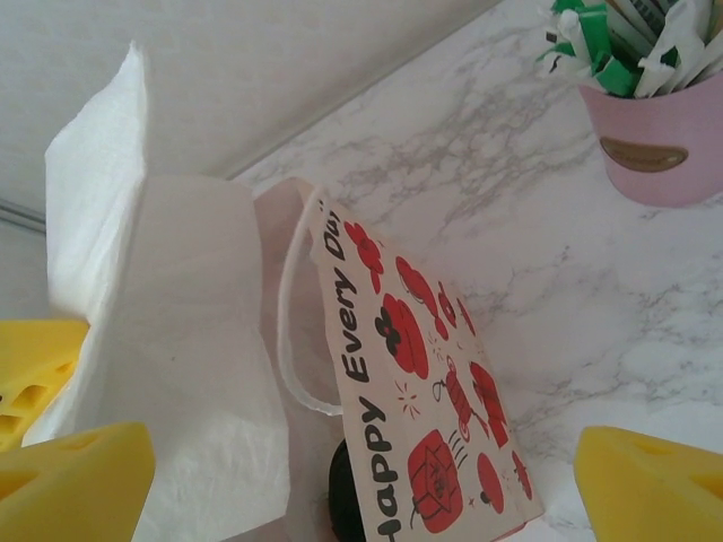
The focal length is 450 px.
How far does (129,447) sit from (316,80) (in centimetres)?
65.6

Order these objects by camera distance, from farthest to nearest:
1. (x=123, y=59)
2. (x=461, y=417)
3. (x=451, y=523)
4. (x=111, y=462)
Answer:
(x=123, y=59), (x=461, y=417), (x=451, y=523), (x=111, y=462)

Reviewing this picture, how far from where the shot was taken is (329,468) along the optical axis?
1.106 feet

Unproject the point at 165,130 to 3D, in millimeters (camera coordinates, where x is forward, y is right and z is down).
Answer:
(709, -314, -232)

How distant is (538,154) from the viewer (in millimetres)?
462

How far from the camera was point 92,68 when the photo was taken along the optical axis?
591 millimetres

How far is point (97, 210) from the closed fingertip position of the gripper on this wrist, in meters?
0.144

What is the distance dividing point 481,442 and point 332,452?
117 mm

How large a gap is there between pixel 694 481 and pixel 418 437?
6.99 inches

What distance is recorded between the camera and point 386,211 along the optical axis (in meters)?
0.560

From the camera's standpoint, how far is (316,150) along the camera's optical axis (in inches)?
26.74

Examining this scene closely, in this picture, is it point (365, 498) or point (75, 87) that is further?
point (75, 87)

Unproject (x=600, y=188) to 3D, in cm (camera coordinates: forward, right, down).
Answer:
(41.5, 22.5, -8.2)

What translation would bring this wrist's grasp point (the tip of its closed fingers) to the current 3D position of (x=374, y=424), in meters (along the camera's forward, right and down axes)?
(0.116, 0.006, 0.034)

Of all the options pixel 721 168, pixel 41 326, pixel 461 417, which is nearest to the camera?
pixel 41 326

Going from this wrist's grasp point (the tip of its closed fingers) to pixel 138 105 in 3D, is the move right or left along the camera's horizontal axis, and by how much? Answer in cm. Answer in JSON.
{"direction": "left", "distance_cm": 8.0}

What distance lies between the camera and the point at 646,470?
72 millimetres

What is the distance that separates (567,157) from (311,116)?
0.412 metres

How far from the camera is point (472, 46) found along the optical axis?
557 millimetres

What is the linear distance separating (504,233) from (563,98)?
15.6 centimetres

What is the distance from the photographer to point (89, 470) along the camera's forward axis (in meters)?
0.075

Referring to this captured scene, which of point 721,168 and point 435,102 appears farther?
point 435,102

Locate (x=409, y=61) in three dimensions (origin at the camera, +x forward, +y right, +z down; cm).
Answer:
(61.7, 6.7, -29.7)

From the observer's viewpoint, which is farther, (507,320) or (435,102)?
(435,102)

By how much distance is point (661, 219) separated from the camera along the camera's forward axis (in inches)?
14.85

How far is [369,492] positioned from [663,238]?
1.103 ft

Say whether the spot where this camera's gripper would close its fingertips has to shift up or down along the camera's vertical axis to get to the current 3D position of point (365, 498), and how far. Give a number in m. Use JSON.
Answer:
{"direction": "down", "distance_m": 0.056}
